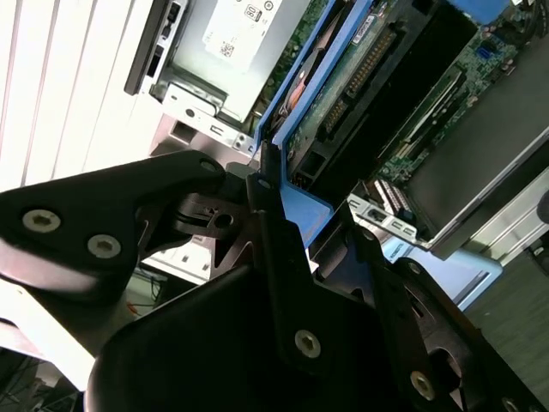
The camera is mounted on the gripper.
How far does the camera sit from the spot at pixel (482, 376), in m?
0.087 m
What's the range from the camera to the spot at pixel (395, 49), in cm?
11.3 cm
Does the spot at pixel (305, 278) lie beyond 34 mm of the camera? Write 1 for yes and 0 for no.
1
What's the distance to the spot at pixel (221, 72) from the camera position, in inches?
11.2 in
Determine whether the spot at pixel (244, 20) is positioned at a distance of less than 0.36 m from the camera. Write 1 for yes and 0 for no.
1
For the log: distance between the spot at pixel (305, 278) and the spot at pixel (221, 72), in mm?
246 mm
